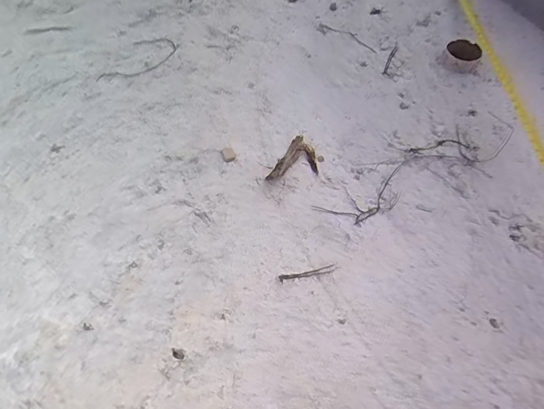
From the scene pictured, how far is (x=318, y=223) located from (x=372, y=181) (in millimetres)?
151

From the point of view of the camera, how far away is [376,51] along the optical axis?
108.9cm

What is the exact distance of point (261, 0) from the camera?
121.6 centimetres

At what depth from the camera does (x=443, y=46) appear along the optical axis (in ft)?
3.566

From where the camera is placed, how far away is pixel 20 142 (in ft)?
2.899

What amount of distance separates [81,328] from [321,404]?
38.8 centimetres

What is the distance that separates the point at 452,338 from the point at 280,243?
32.3 cm

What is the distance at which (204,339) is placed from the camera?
0.643m

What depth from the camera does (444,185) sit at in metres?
0.838

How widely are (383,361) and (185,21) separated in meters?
1.009

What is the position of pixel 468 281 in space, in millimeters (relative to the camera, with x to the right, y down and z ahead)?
(343, 134, 714)

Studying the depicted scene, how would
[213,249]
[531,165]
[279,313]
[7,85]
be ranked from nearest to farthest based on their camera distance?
[279,313] → [213,249] → [531,165] → [7,85]

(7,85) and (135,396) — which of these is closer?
(135,396)

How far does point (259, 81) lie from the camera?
100.3 cm

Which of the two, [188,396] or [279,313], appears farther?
[279,313]

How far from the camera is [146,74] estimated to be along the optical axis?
102.3 centimetres

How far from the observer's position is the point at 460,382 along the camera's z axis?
2.024 feet

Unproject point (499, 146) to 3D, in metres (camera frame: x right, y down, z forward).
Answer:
(0.501, -0.127, 0.898)

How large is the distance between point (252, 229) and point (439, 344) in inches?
14.52

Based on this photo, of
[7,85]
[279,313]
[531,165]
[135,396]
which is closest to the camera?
[135,396]

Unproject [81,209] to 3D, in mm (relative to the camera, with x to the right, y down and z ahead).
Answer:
(-364, 10, 783)

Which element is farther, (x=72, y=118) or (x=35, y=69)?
(x=35, y=69)

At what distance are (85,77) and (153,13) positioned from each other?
31.4 centimetres
